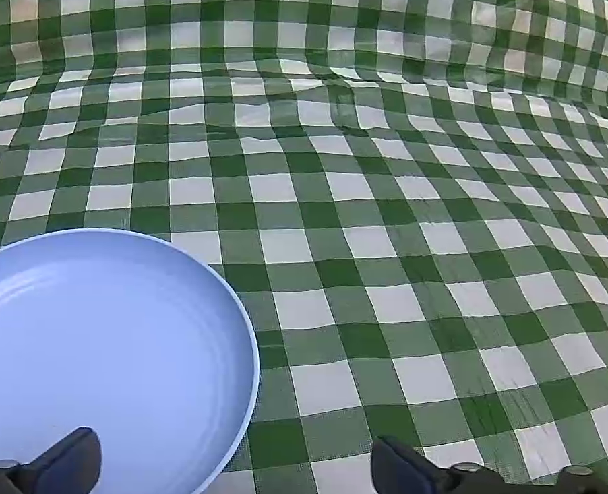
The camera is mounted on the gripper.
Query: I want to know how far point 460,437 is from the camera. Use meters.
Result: 0.255 m
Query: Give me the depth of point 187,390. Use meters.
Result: 0.249 m
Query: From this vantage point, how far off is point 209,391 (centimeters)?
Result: 24.9 cm
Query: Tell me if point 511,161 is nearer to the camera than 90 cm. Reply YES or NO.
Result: YES
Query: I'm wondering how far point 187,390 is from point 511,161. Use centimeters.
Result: 42.1 cm
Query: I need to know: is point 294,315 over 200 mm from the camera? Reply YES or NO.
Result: YES
